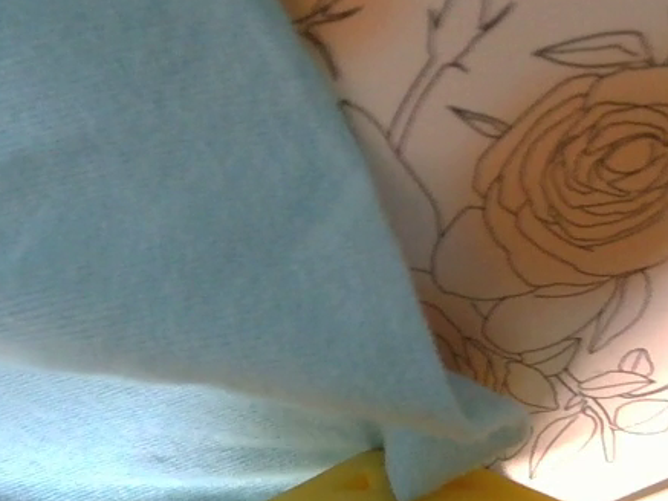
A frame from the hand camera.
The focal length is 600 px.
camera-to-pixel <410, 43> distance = 5.0 centimetres.
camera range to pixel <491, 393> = 7.7 centimetres.
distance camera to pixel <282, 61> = 5.1 centimetres.
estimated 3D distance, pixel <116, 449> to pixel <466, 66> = 6.8 centimetres.
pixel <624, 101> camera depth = 5.2 centimetres.
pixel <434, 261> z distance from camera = 6.5 centimetres.
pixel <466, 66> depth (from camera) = 5.1 centimetres.
